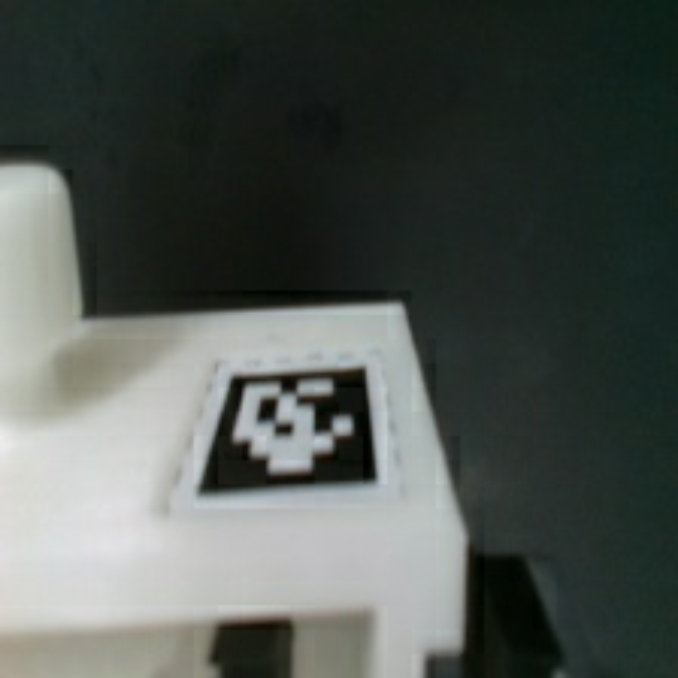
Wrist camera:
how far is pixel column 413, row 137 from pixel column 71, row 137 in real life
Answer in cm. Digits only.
9.0
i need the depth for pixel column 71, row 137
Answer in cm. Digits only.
12.5
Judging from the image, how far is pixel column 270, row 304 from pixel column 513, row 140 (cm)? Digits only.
7.1
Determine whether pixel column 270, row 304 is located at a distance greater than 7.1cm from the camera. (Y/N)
Y.
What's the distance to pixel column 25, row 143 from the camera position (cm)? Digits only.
12.5
